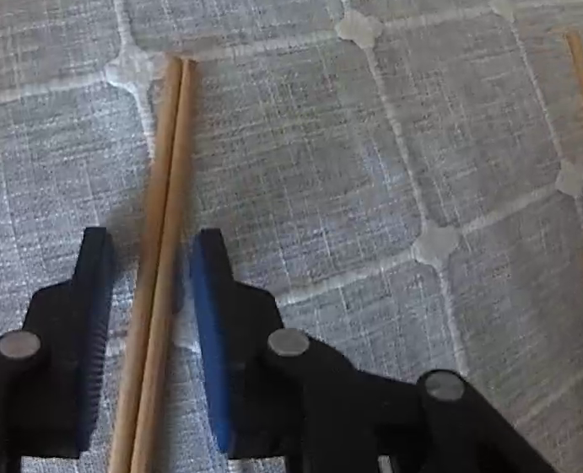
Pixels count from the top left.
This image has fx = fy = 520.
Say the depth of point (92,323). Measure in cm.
8.8
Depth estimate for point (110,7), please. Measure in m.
0.128
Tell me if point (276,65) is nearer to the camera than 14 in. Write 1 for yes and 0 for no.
1
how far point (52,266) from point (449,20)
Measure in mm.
150
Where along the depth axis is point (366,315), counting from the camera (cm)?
14.2
